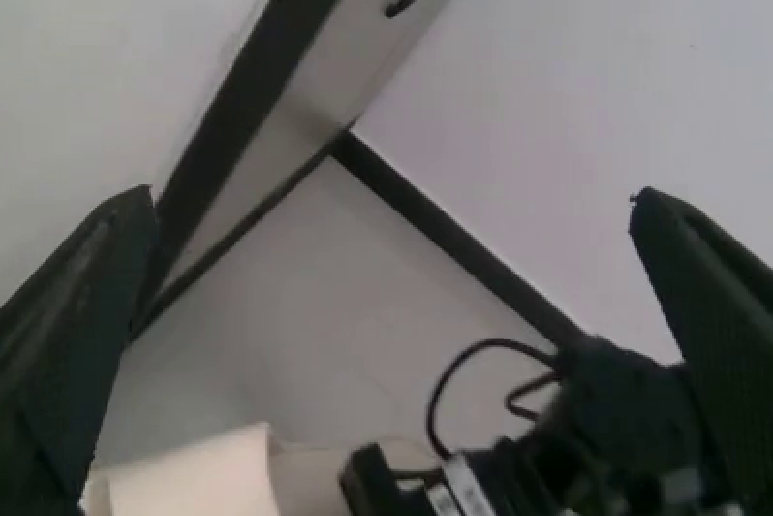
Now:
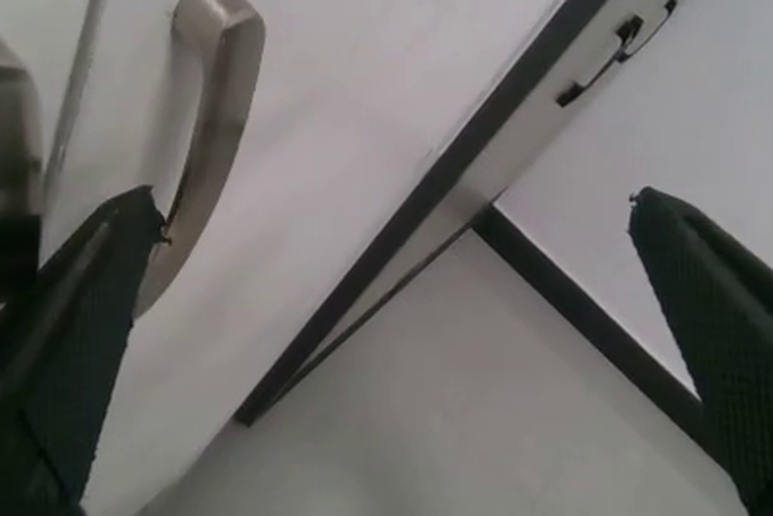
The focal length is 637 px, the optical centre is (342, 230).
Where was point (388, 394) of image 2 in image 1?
[258, 319]
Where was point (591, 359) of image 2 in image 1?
[454, 273]
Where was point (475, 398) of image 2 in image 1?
[344, 315]
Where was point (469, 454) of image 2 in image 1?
[340, 366]
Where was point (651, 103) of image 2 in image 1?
[490, 25]
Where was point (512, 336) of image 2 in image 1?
[378, 256]
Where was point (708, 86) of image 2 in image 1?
[537, 6]
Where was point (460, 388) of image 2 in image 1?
[329, 308]
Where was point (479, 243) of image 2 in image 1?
[343, 172]
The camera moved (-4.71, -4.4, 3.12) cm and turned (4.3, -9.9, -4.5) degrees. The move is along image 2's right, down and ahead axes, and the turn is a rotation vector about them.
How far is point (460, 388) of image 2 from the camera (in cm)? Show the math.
Match in image 1: (329, 308)
Lens distortion: small
Corrected for the turn = (329, 308) rotated by (-4.3, 9.9, 4.5) degrees = (432, 361)
Shift in x = 432 - 460 = -28 px
Pixels from centre = 432 - 342 = 90 px
Depth = (focal length * move right - pixels from centre * move ahead) / shift = (637 * (-4.71) - 90 * 3.12) / (-28) = (-3000.27 - 280.8) / (-28) = -3281.07 / (-28) = 117.2 cm
